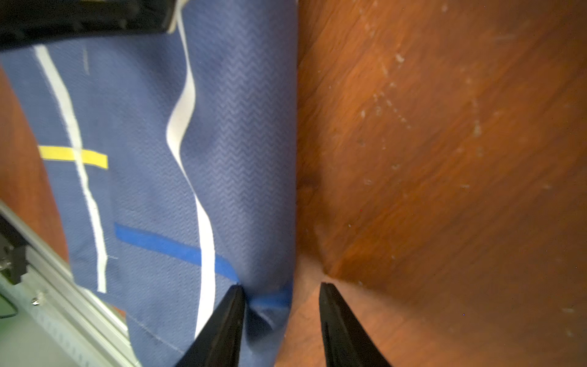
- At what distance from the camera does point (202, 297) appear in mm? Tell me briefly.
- Maybe 119 millimeters.
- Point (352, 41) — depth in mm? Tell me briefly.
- Close to 72 millimeters.
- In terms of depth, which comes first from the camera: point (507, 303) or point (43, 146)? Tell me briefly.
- Point (507, 303), I think.
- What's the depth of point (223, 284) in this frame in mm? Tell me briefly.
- The depth is 112 millimeters.
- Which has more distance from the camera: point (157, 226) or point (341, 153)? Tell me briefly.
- Point (157, 226), it's more distant.
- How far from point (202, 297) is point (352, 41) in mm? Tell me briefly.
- Estimated: 138 millimeters.
